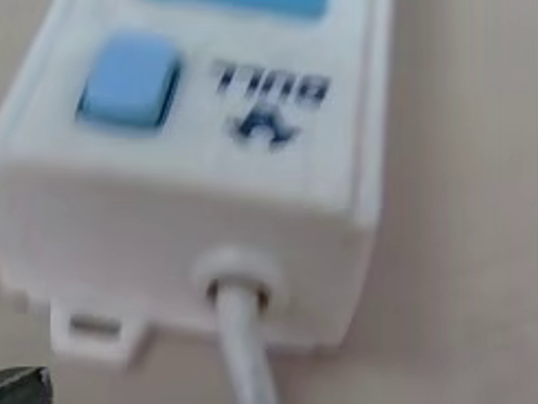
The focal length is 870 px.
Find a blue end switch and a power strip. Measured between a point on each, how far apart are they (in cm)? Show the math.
Blue end switch: pixel (132, 77), depth ≈ 13.3 cm
Power strip: pixel (187, 139), depth ≈ 13.0 cm
Difference in the image plane ≈ 1.3 cm
Depth difference = 13.3 - 13.0 = 0.3 cm
Distance = √(difference in the image plane² + depth difference²) = √(1.3² + 0.3²) = 1.3 cm
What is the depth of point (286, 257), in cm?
13.3
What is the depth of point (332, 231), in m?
0.13
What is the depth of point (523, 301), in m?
0.17
